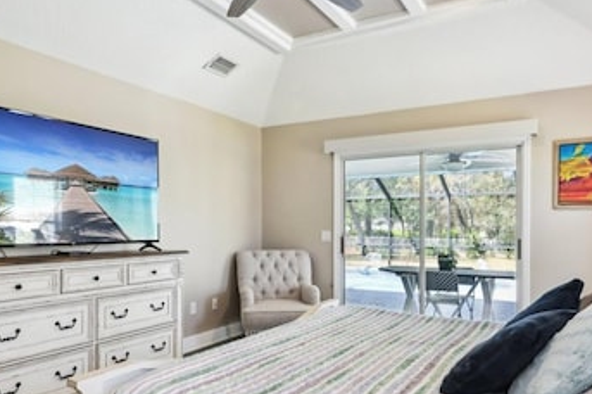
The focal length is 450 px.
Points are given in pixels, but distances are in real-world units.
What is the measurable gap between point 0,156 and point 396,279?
3681mm

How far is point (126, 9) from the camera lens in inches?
133

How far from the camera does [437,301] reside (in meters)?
4.53

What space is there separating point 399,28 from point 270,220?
8.32 feet

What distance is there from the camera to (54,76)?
345cm

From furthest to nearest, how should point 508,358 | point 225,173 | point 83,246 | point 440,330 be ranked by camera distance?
1. point 225,173
2. point 83,246
3. point 440,330
4. point 508,358

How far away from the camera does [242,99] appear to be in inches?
194

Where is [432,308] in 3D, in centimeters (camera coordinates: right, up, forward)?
(142, -117, 454)

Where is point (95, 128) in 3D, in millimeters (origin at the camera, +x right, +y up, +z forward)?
(-1480, 484, 3469)

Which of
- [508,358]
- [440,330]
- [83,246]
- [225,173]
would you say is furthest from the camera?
[225,173]

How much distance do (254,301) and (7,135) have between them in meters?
2.50

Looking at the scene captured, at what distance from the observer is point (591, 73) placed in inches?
149

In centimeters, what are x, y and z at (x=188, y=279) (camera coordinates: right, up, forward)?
(-105, -83, 445)

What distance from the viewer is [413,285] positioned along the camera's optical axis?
468 centimetres

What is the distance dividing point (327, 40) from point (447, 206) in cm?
199

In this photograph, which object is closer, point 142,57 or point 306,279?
point 142,57

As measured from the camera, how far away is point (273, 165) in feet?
17.8

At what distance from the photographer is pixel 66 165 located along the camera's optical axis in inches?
129

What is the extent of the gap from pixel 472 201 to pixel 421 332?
99.1 inches

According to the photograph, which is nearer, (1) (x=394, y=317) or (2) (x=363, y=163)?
(1) (x=394, y=317)

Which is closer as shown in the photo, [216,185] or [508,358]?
[508,358]

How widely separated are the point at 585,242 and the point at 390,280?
1.88 metres

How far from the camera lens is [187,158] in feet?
14.8
